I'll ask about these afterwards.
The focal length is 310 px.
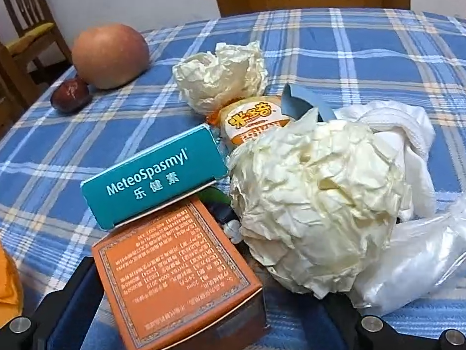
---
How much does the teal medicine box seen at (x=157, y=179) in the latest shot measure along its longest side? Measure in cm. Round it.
5
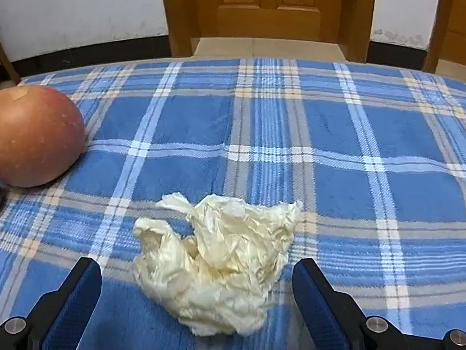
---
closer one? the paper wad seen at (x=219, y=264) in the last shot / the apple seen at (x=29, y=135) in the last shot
paper wad
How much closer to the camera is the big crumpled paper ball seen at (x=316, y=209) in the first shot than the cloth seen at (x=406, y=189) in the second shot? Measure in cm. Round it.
8
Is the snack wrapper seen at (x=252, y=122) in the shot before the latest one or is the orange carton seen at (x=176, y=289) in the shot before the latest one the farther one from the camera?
snack wrapper
